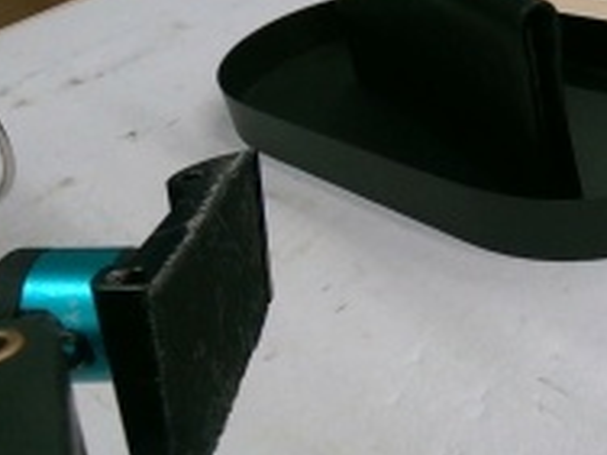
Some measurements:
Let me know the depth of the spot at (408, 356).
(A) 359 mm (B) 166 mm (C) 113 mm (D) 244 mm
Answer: D
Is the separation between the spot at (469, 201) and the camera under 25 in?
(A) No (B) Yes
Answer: B
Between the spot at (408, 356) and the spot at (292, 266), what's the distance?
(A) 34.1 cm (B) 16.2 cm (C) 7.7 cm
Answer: C
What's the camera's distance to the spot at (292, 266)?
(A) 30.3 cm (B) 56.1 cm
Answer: A
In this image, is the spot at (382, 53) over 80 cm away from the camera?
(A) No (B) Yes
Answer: A
